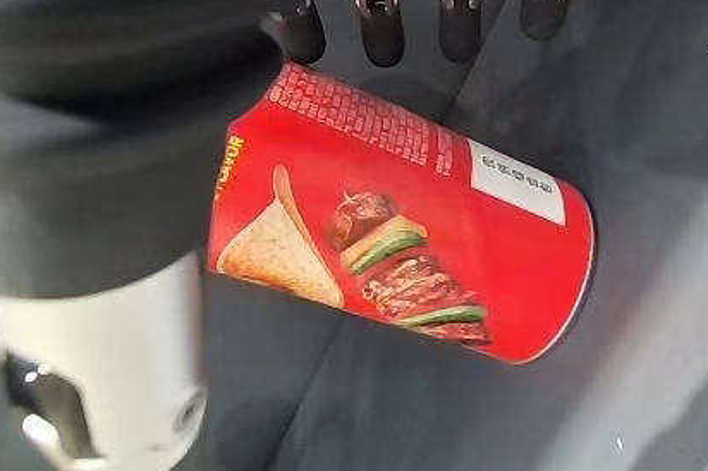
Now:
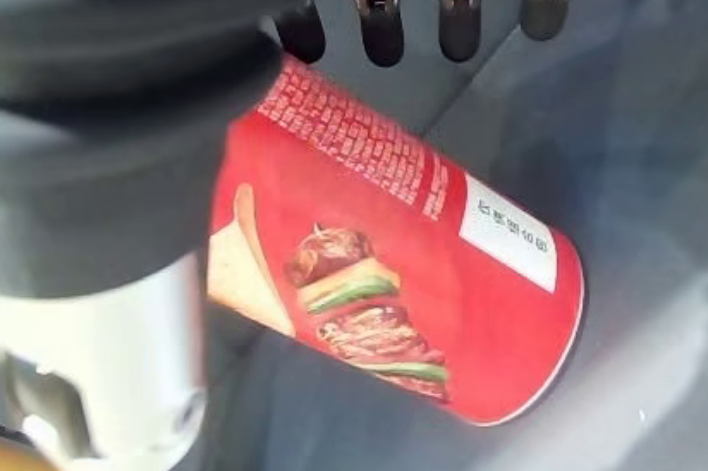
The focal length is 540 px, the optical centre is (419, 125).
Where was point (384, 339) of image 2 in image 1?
moved
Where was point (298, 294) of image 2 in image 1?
moved
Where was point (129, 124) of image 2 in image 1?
on the gripper
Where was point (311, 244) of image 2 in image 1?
moved
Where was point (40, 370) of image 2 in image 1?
on the gripper
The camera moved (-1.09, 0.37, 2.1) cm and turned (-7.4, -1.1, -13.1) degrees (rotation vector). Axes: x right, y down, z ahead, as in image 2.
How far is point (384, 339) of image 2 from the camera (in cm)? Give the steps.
In image 1: it moved, so can't triangulate
Depth by eye ≈ 11.6 cm
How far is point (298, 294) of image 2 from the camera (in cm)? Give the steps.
In image 1: it moved, so can't triangulate
Depth by eye ≈ 10.9 cm
